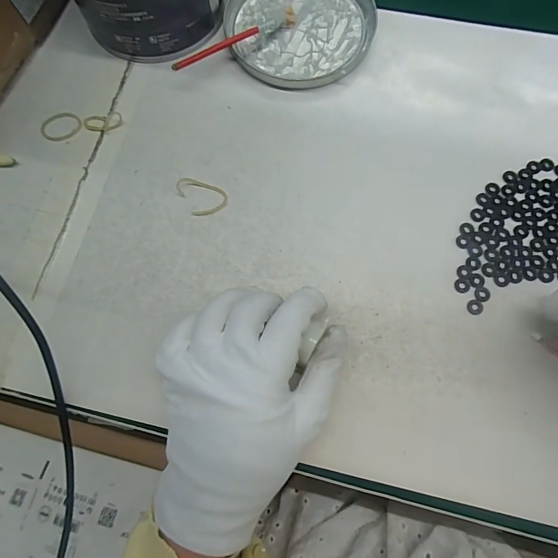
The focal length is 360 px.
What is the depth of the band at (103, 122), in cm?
30.0
